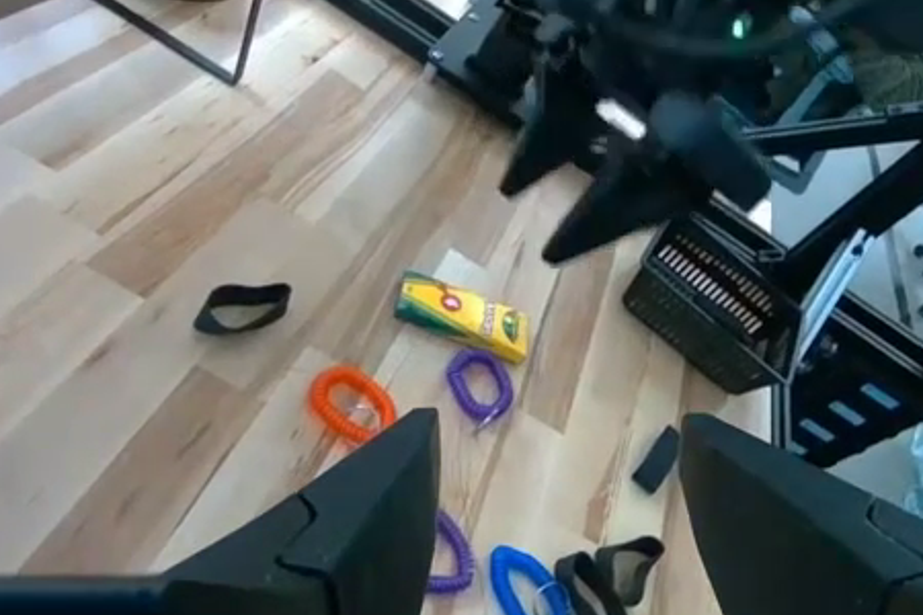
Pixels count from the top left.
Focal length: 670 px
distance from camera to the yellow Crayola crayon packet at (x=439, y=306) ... 18.0 in
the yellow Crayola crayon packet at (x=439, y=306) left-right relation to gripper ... left
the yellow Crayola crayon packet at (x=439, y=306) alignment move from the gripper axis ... left 2.0 in / down 3.3 in
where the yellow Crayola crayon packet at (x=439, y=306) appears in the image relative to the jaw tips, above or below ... above
